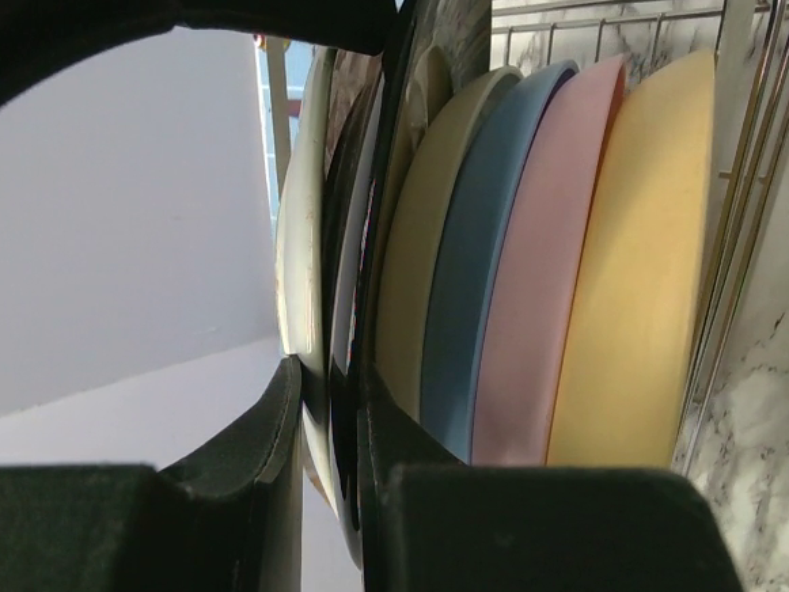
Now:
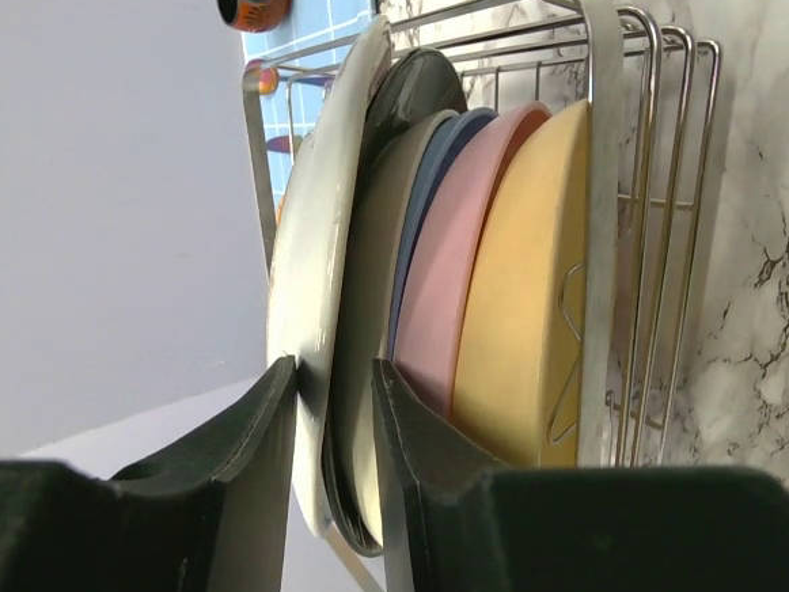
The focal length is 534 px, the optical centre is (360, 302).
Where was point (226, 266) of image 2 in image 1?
[224, 229]
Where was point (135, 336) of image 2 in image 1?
[129, 297]
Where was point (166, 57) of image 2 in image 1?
hidden
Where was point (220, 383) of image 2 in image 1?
[213, 348]
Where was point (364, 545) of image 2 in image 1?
hidden
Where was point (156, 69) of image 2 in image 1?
hidden
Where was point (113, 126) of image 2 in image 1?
[113, 76]
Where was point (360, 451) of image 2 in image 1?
hidden
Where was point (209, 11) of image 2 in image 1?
out of view
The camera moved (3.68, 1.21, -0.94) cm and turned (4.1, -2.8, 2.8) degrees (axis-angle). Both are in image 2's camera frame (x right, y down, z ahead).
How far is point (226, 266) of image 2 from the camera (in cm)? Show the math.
In image 1: (224, 229)
Lens distortion: small
Without the rotation = (224, 229) rotated by (-4.1, 2.8, -2.8) degrees = (250, 274)
Shift in x = 250 - 226 = 24 px
Pixels from centre = 250 - 360 = -110 px
Depth = (focal length × move right - pixels from centre × move ahead) / shift = (534 × 3.68 - (-110) × (-0.94)) / 24 = (1965.12 - 103.4) / 24 = 1861.72 / 24 = 77.6 cm
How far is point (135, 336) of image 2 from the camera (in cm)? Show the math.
In image 1: (129, 297)
Lens distortion: small
Without the rotation = (129, 297) rotated by (-4.1, 2.8, -2.8) degrees = (160, 345)
Shift in x = 160 - 135 = 25 px
Pixels from centre = 160 - 360 = -200 px
Depth = (focal length × move right - pixels from centre × move ahead) / shift = (534 × 3.68 - (-200) × (-0.94)) / 25 = (1965.12 - 188) / 25 = 1777.12 / 25 = 71.1 cm
